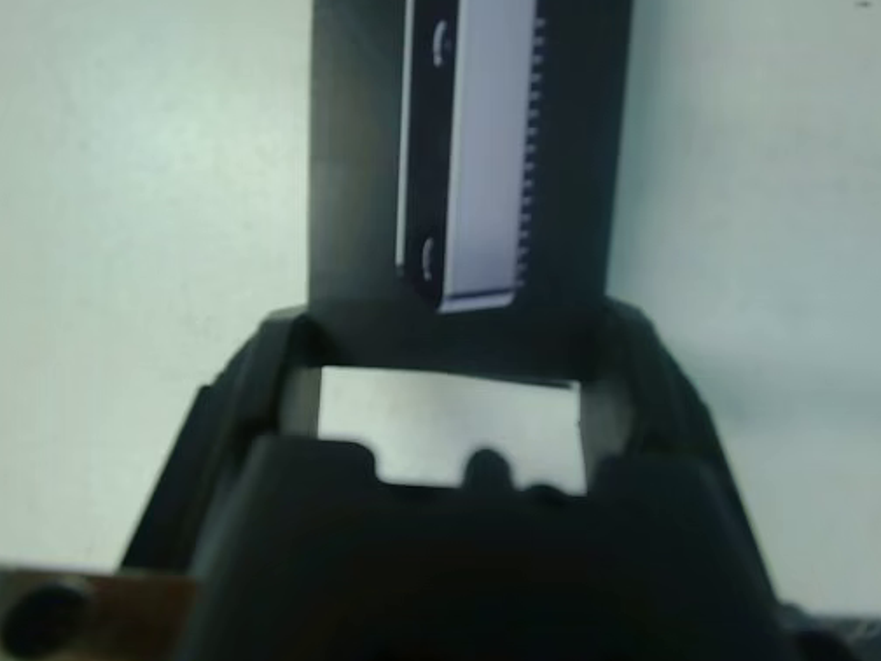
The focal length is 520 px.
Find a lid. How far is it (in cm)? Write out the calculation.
Location: (485, 126)
Edges: (311, 147), (615, 155)
Span in pixels = sqrt((615 - 311)^2 + (155 - 147)^2) = 304 px
Actual span ≈ 5.7 cm
Distance from the camera = focal length * actual span / span in pixels = 520 * 5.7 / 304 = 9.8 cm
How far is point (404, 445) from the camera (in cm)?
15.0
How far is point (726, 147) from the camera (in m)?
0.129
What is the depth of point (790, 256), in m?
0.132
